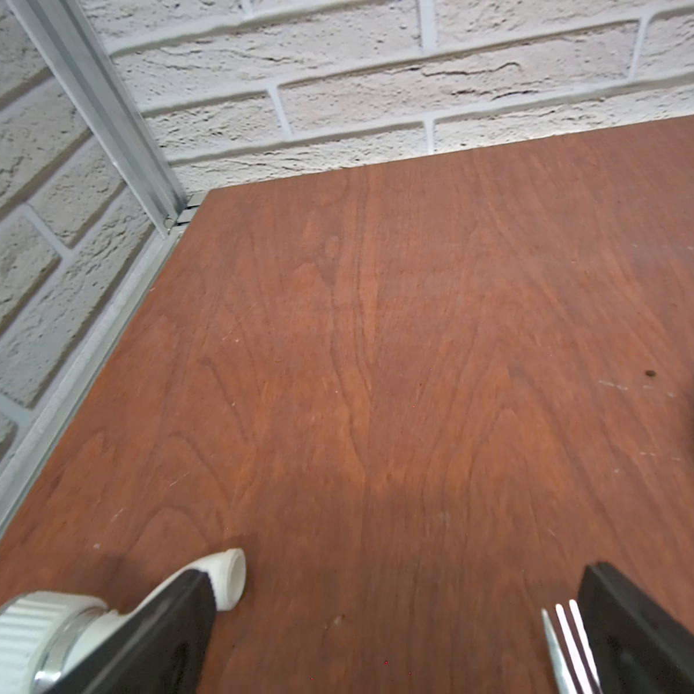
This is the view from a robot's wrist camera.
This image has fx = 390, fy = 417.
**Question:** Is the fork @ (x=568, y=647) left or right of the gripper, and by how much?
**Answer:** right by 56 millimeters

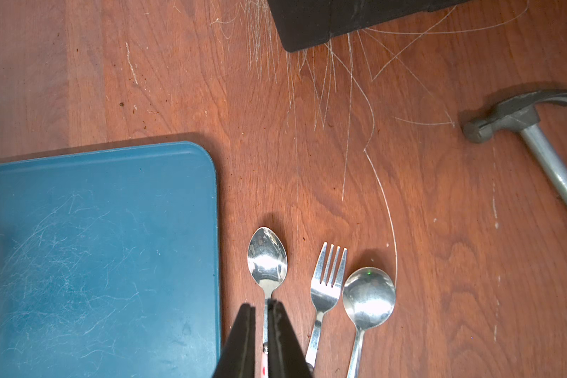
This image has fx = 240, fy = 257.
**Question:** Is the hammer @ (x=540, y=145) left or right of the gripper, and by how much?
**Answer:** right by 181 millimeters

